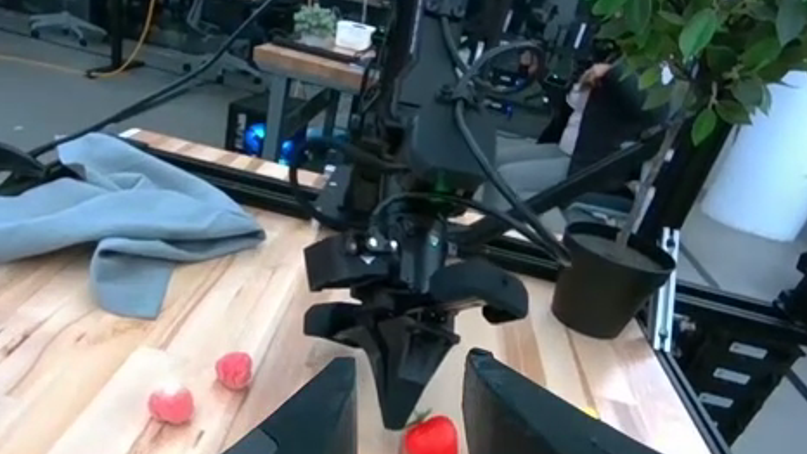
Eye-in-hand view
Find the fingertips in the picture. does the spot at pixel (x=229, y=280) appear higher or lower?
The spot at pixel (x=229, y=280) is higher in the picture.
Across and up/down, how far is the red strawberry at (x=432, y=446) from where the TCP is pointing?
To line the gripper up with the red strawberry at (x=432, y=446), it should move 4.2 centimeters right and 18.7 centimeters down.
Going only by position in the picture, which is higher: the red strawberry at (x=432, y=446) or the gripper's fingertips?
The gripper's fingertips are higher in the picture.
